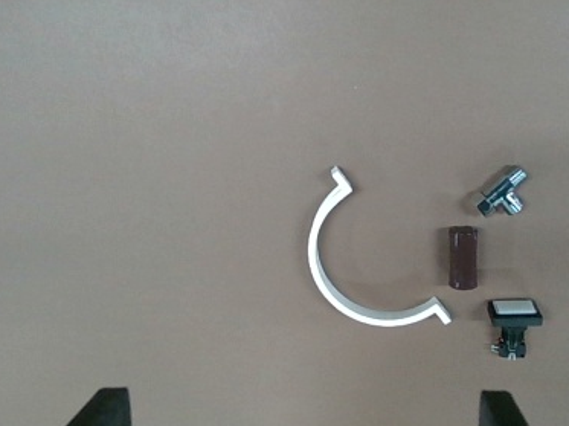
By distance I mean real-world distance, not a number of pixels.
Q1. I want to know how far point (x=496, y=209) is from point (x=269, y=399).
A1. 13.0 inches.

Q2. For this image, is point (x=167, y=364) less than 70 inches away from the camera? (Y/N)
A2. Y.

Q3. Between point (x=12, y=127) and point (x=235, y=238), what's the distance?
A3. 10.3 inches.

